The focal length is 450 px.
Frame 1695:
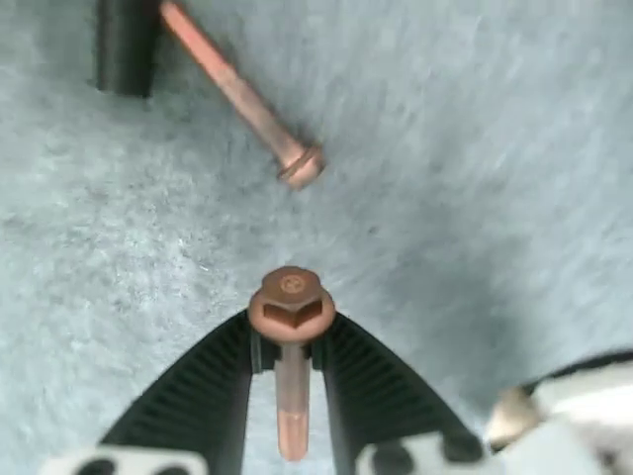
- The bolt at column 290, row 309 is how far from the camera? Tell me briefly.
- Close to 10.9 centimeters.
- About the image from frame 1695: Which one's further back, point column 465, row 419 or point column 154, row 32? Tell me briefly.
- I'd go with point column 465, row 419.
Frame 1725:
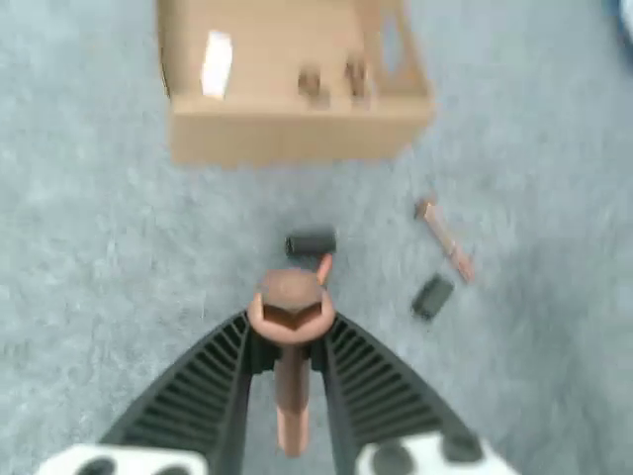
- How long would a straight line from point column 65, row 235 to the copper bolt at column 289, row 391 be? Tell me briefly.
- roughly 22.7 centimeters
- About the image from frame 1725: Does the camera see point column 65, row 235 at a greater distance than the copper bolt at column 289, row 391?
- Yes.
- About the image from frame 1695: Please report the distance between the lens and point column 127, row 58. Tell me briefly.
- Depth: 14.6 centimeters.
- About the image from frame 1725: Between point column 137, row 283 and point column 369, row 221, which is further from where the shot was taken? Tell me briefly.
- That would be point column 369, row 221.
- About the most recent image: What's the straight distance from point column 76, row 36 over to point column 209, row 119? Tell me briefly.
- About 15.7 centimeters, straight-line.
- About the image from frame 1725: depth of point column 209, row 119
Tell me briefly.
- It's about 28.5 centimeters away.
